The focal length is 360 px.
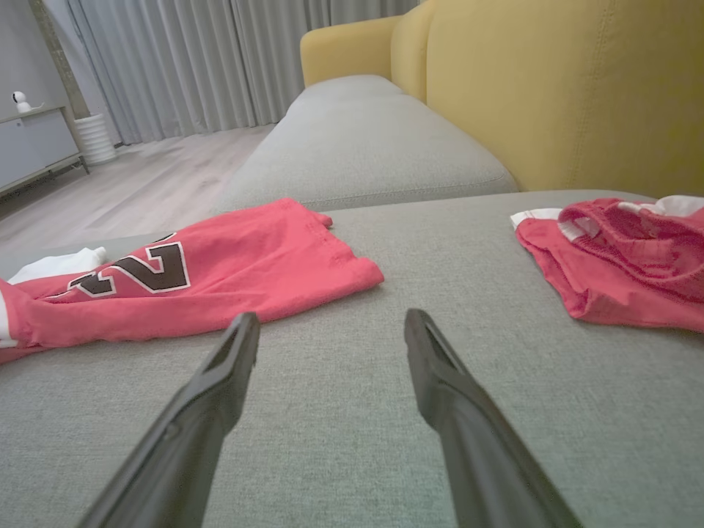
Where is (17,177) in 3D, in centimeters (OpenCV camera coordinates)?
(-201.2, -52.7, 203.0)

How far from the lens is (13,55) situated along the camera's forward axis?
238.2 cm

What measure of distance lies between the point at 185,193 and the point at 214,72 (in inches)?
79.80

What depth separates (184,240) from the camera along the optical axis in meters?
0.309

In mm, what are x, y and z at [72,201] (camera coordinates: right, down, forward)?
(-1667, -379, 2051)

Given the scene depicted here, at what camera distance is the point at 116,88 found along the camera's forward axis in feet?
11.112

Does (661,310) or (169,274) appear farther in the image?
(169,274)

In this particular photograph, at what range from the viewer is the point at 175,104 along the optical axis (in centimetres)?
346.0

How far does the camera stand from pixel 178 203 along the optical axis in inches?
69.25

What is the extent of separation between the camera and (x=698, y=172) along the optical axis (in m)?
0.531

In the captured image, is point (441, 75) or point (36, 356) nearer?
point (36, 356)

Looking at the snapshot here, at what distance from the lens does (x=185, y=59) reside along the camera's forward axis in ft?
10.789

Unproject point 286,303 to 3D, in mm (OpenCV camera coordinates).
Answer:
(-47, 28, 254)

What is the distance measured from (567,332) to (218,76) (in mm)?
3847

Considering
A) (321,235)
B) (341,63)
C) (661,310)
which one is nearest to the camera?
(661,310)

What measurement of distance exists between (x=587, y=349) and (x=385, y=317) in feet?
0.396

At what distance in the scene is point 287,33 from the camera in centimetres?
322.0

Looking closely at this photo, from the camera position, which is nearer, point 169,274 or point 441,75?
point 169,274

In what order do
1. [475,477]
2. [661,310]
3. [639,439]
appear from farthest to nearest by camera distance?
[661,310] → [639,439] → [475,477]

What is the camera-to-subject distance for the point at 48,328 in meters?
0.235

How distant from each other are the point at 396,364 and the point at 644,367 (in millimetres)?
136

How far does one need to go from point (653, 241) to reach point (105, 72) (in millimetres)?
4345

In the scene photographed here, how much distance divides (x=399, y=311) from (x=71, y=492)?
0.707 ft
